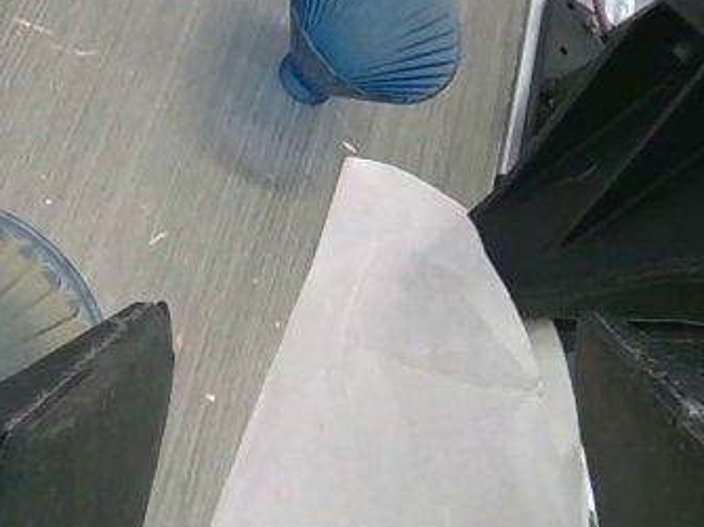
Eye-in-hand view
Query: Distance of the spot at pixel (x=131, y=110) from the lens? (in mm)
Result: 434 mm
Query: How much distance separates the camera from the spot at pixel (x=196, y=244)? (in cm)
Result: 43.3 cm
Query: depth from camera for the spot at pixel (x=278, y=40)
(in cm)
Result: 49.1 cm
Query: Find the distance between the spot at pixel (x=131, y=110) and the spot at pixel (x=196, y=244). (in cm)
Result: 7.2 cm
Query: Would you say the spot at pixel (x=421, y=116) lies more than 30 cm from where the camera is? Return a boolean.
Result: true
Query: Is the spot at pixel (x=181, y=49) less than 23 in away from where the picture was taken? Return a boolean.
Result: true
